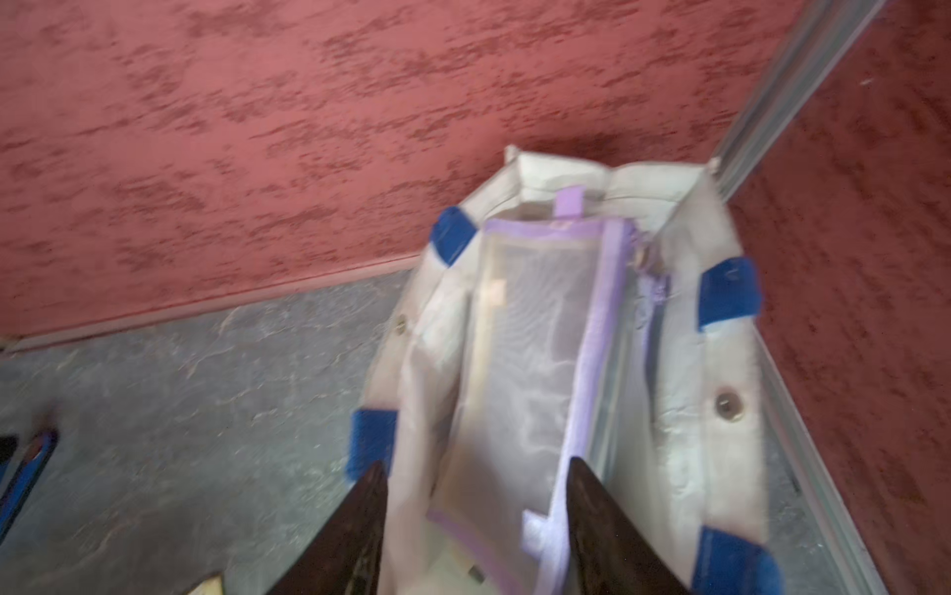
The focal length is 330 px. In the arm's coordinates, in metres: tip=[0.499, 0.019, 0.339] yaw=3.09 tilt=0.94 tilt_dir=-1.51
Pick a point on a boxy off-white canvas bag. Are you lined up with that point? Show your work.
Boxy off-white canvas bag: pixel (721, 371)
Spot straight below the gripper: (505, 477)
Gap right in the image ≈ 0.131 m
Gap up in the image ≈ 0.053 m
Image right, in the arm's axes = (cos(yaw), sin(yaw)) = (cos(3.09), sin(3.09)) = (-0.999, 0.052)
Image up, in the arm's axes = (-sin(yaw), cos(yaw)) = (-0.052, -0.999)
Move = gap right × image right + gap up × image up = 0.131 × (-0.999, 0.052) + 0.053 × (-0.052, -0.999) = (-0.134, -0.046) m
Goal = tip + move = (0.499, 0.019) + (-0.134, -0.046) = (0.365, -0.027) m
Length of the move = √((-0.134)² + (-0.046)²) = 0.142 m
Lined up (within 0.02 m)? 0.142 ≥ 0.02, so no
